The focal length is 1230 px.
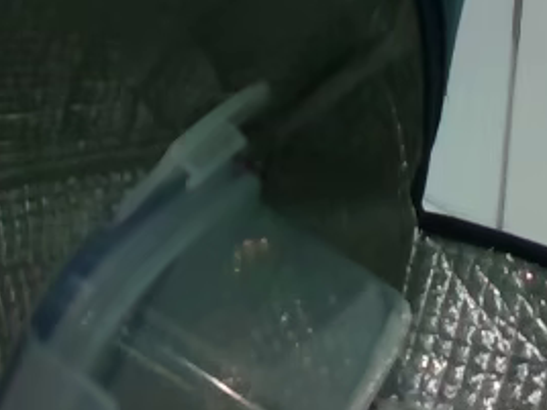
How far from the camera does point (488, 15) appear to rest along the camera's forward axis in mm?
580

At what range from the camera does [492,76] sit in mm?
589

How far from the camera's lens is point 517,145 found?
58.8 centimetres

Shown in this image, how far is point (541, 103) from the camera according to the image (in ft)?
1.852

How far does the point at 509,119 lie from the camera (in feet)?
1.929

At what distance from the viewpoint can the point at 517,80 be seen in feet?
1.886

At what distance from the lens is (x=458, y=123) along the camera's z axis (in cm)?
61.6
